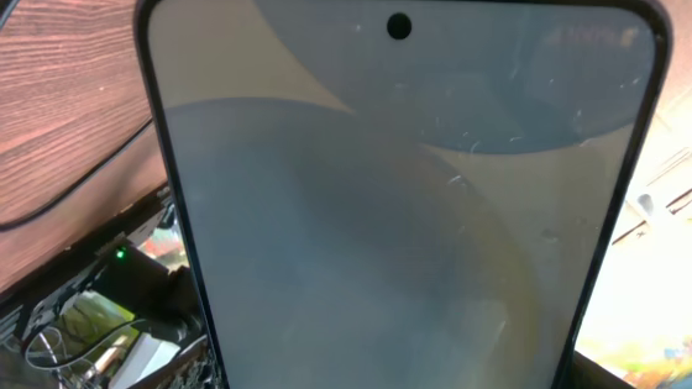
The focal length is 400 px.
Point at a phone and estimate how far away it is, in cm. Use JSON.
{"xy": [402, 135], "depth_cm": 6.2}
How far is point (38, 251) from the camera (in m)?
0.363
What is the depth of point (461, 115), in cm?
6.1
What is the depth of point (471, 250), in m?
0.070
